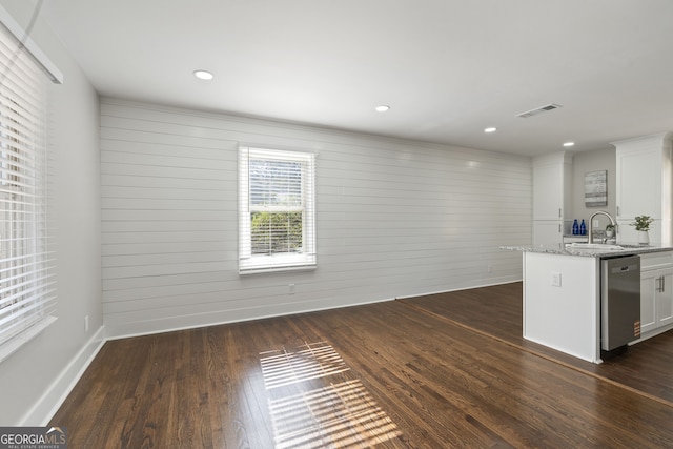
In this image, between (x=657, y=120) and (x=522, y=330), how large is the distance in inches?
136

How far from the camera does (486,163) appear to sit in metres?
5.89

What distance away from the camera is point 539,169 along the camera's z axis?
20.8ft

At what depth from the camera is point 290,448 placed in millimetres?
1711

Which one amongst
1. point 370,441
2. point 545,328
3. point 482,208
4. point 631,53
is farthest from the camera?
point 482,208

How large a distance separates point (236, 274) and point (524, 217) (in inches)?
234

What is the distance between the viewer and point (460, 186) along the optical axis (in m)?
5.62

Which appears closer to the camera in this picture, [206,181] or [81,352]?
[81,352]

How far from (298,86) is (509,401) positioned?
10.7 ft

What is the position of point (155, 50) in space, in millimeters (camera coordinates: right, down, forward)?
(-1476, -1412, 2436)

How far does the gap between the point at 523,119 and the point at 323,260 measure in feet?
11.1

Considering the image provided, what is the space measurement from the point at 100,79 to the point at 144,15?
1308 millimetres

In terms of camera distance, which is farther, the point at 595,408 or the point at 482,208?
the point at 482,208

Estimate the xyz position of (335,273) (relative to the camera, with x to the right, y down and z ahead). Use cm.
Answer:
(-1, 74, 450)

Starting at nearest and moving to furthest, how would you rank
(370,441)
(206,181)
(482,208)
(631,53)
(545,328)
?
(370,441) → (631,53) → (545,328) → (206,181) → (482,208)

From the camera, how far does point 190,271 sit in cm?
366

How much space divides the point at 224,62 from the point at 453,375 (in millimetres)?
3322

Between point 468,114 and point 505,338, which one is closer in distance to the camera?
point 505,338

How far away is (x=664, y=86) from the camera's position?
304 cm

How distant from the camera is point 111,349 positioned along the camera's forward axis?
303 cm

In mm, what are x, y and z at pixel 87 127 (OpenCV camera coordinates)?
(-2402, -934, 2891)

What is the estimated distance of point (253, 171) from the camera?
402 centimetres

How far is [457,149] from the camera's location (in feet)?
18.4
